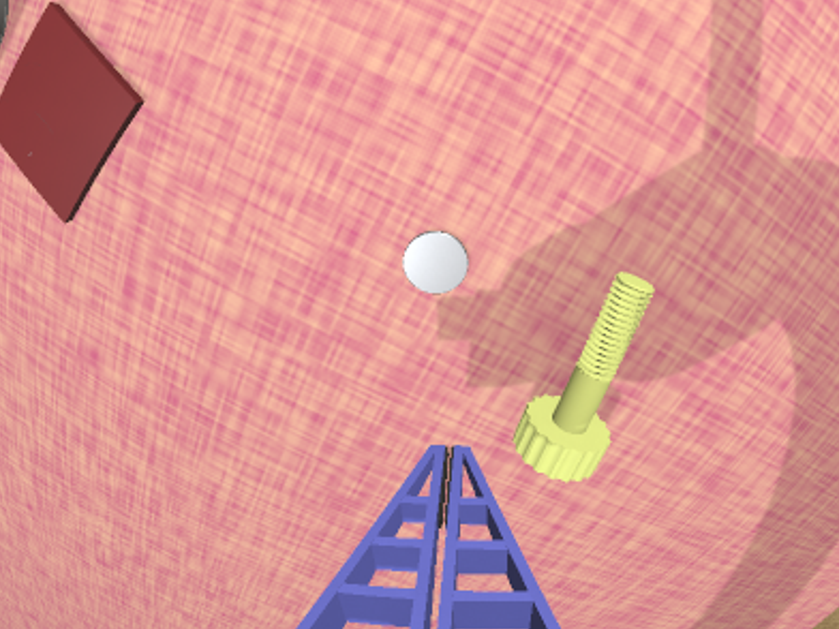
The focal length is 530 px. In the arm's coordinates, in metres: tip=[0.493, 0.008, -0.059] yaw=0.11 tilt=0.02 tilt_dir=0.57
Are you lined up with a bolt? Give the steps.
Bolt: pixel (566, 426)
Going straight down, the gripper lands at: (453, 397)
Gap right in the picture ≈ 0.034 m
Gap up in the picture ≈ 0.002 m
Picture right, in the arm's axes = (cos(yaw), sin(yaw)) = (cos(0.11), sin(0.11)) = (0.994, 0.110)
Picture up, in the arm's axes = (-sin(yaw), cos(yaw)) = (-0.110, 0.994)
Move = gap right × picture right + gap up × picture up = 0.034 × (0.994, 0.110) + 0.002 × (-0.110, 0.994) = (0.034, 0.006) m
Target = tip + move = (0.493, 0.008) + (0.034, 0.006) = (0.527, 0.014) m
Length of the move = √(0.034² + 0.006²) = 0.035 m
Lined up (within 0.02 m)? 0.035 ≥ 0.02, so no
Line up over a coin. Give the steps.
Coin: pixel (435, 262)
Going straight down, the gripper lands at: (453, 397)
Gap right in the picture ≈ -0.005 m
Gap up in the picture ≈ 0.048 m
Picture right, in the arm's axes = (cos(yaw), sin(yaw)) = (cos(0.11), sin(0.11)) = (0.994, 0.110)
Picture up, in the arm's axes = (-sin(yaw), cos(yaw)) = (-0.110, 0.994)
Move = gap right × picture right + gap up × picture up = -0.005 × (0.994, 0.110) + 0.048 × (-0.110, 0.994) = (-0.010, 0.047) m
Target = tip + move = (0.493, 0.008) + (-0.010, 0.047) = (0.483, 0.055) m
Length of the move = √((-0.010)² + 0.047²) = 0.048 m
Already lined up (within 0.02 m)? 0.048 ≥ 0.02, so no
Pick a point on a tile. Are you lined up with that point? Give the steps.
Tile: pixel (63, 112)
Going straight down, the gripper lands at: (453, 397)
Gap right in the picture ≈ -0.127 m
Gap up in the picture ≈ 0.103 m
Picture right, in the arm's axes = (cos(yaw), sin(yaw)) = (cos(0.11), sin(0.11)) = (0.994, 0.110)
Picture up, in the arm's axes = (-sin(yaw), cos(yaw)) = (-0.110, 0.994)
Move = gap right × picture right + gap up × picture up = -0.127 × (0.994, 0.110) + 0.103 × (-0.110, 0.994) = (-0.138, 0.088) m
Target = tip + move = (0.493, 0.008) + (-0.138, 0.088) = (0.355, 0.096) m
Length of the move = √((-0.138)² + 0.088²) = 0.164 m
Lined up (within 0.02 m)? 0.164 ≥ 0.02, so no
